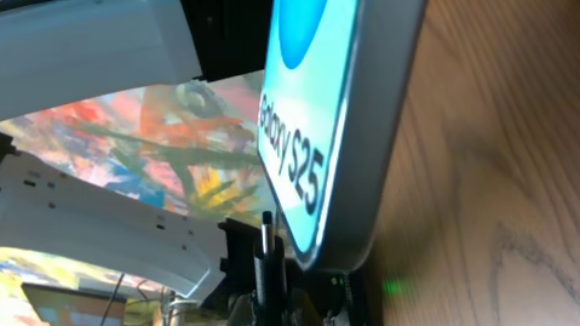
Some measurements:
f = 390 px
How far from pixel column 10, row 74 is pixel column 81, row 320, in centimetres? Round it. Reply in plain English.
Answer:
The straight-line distance between pixel column 81, row 320 and pixel column 10, row 74 is 174 centimetres.
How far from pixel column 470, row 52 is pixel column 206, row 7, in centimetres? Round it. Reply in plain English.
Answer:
The straight-line distance between pixel column 206, row 7 and pixel column 470, row 52 is 24 centimetres.
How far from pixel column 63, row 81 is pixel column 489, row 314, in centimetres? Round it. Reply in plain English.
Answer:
The straight-line distance between pixel column 489, row 314 and pixel column 63, row 81 is 32 centimetres.
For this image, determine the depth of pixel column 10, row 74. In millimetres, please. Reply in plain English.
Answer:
In camera coordinates, pixel column 10, row 74 has a depth of 209 millimetres.
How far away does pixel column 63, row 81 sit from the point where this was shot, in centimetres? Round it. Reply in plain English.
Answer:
In camera coordinates, pixel column 63, row 81 has a depth of 22 centimetres.
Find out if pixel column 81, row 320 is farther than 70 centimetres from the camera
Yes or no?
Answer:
Yes
